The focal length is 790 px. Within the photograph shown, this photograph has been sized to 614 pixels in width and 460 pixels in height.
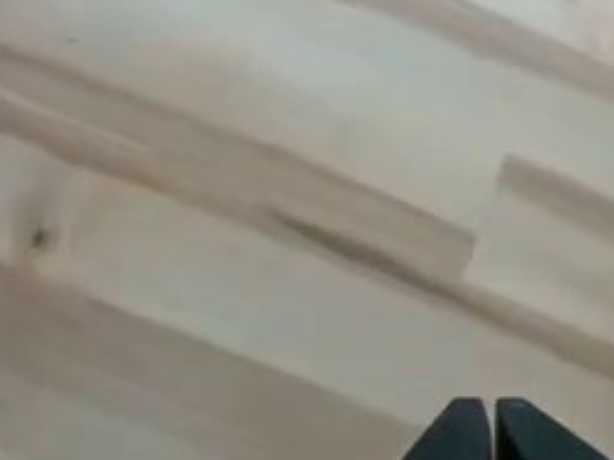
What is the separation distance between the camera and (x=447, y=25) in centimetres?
25.2

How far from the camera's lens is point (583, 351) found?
0.22m

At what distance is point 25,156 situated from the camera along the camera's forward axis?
230 mm

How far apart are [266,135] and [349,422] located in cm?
8.6

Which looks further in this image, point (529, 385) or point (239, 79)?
point (239, 79)

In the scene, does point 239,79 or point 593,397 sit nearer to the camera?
point 593,397

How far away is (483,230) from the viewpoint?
0.761 ft

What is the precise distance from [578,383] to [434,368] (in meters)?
0.04

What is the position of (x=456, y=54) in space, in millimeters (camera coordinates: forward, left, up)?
(249, -47, 55)

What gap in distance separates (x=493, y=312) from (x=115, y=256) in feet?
0.35

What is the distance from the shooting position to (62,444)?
0.21m

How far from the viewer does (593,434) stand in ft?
0.71

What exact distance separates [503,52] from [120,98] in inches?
4.57

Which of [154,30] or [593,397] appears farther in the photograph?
[154,30]

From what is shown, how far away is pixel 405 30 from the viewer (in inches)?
9.85

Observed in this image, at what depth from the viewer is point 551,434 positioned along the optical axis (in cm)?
8.7

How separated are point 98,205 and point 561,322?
0.13 metres

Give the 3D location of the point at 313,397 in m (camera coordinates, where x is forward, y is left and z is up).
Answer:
(0.214, -0.002, -0.046)

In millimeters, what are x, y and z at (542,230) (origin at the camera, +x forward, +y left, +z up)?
(233, -71, 0)

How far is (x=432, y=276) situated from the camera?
227 mm
